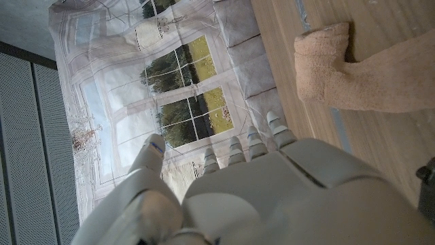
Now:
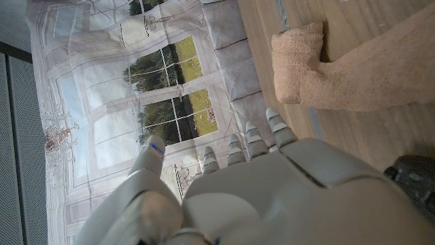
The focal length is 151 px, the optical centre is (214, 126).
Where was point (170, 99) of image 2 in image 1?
[186, 99]
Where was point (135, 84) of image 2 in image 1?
[152, 86]
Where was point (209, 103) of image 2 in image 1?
[223, 101]
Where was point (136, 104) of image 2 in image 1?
[154, 105]
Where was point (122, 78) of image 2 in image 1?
[140, 80]
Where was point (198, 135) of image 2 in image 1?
[214, 133]
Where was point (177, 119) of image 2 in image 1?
[193, 118]
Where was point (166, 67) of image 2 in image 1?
[181, 68]
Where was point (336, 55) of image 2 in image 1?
[362, 55]
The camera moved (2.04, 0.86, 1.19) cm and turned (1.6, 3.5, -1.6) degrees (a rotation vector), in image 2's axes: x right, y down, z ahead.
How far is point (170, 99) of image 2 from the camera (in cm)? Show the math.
Same point in image 1: (186, 99)
Lens distortion: small
With the camera's turn undone = (186, 99) rotated by (-1.6, -3.5, 1.6) degrees = (177, 102)
Disparity in x = 177 − 170 = 7 px, too small to triangulate
Depth ≈ 52.3 cm
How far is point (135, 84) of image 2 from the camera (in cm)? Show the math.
Same point in image 1: (152, 86)
Lens distortion: small
With the camera's turn undone = (152, 86) rotated by (-1.6, -3.5, 1.6) degrees = (143, 88)
Disparity in x = 143 − 135 = 8 px, too small to triangulate
Depth ≈ 53.1 cm
